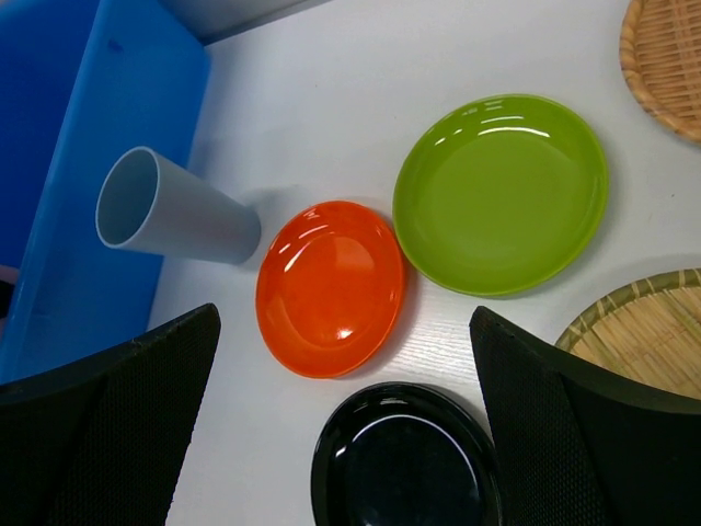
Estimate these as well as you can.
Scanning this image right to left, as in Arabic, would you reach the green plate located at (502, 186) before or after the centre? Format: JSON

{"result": "before"}

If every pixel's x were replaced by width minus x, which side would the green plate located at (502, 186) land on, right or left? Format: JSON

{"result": "left"}

